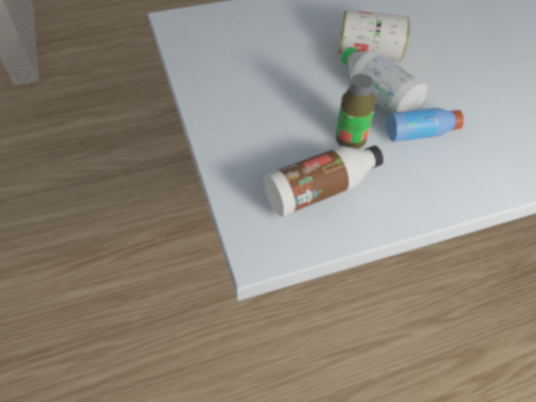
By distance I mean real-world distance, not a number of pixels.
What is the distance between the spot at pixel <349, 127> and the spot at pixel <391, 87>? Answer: 101 mm
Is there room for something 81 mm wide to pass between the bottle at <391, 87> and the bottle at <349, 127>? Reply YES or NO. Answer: NO
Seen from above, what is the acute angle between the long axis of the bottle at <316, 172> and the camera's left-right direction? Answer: 27 deg
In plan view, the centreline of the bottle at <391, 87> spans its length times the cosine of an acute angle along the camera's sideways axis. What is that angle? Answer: 54 deg
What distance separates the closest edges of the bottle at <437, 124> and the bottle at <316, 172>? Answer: 52 mm
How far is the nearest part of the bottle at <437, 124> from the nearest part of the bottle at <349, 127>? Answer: 33 mm
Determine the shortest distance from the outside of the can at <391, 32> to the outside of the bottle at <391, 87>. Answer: 7 mm
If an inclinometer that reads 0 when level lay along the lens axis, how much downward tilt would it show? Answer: 52 deg
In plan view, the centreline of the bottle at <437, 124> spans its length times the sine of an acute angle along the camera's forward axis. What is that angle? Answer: 10 deg
